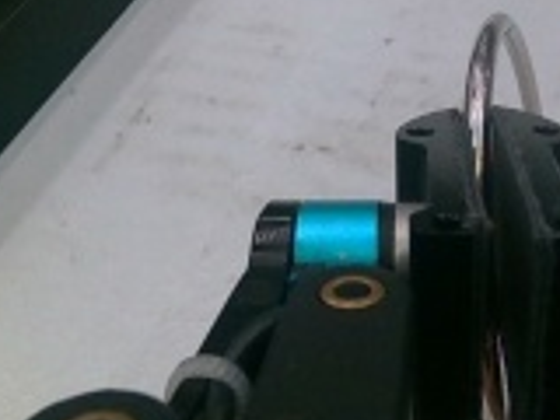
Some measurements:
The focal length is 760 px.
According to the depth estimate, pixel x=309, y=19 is 10 inches from the camera.
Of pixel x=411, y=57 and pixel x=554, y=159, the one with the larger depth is pixel x=411, y=57.
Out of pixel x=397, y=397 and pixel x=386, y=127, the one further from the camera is pixel x=386, y=127.
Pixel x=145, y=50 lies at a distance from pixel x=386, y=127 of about 4 inches.
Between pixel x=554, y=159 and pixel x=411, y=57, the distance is 5 inches.
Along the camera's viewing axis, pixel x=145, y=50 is 10 inches out.
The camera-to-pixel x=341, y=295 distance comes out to 3 inches.
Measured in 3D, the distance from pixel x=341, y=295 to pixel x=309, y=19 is 7 inches.
